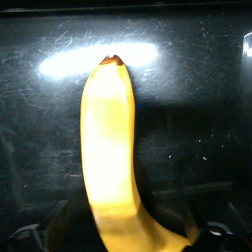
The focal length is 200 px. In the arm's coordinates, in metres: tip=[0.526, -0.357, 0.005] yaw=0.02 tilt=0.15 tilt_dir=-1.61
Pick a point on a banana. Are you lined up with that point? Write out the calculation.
Banana: at (109, 163)
Going straight down, the gripper lands at: (128, 205)
Offset right in the picture ≈ -0.009 m
Offset up in the picture ≈ 0.045 m
Picture right, in the arm's axes = (cos(yaw), sin(yaw)) = (cos(0.02), sin(0.02)) = (1.000, 0.020)
Picture up, in the arm's axes = (-sin(yaw), cos(yaw)) = (-0.020, 1.000)
Move = offset right * picture right + offset up * picture up = -0.009 * (1.000, 0.020) + 0.045 * (-0.020, 1.000) = (-0.010, 0.045) m
Target = tip + move = (0.526, -0.357) + (-0.010, 0.045) = (0.516, -0.312) m
Length of the move = sqrt((-0.010)^2 + 0.045^2) = 0.046 m
Lined up (within 0.02 m)? 0.046 >= 0.02, so no
